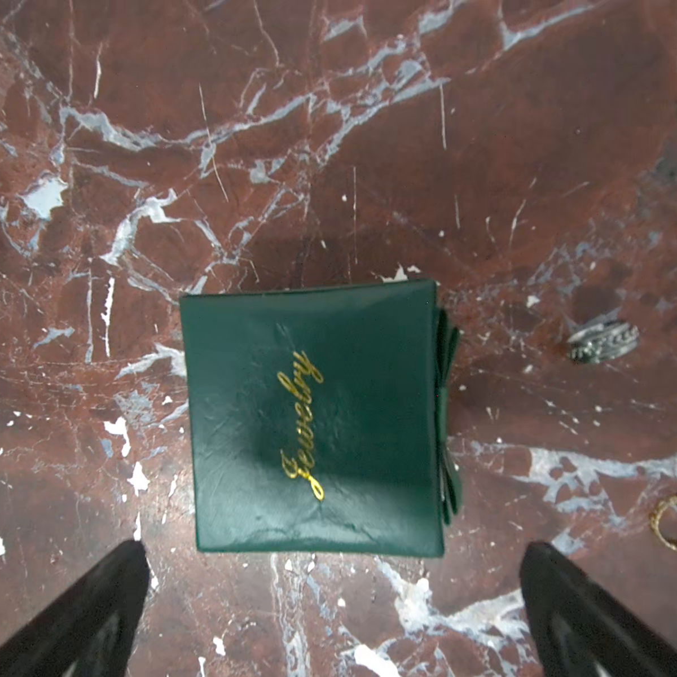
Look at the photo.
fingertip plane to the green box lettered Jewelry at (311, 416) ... 3 centimetres
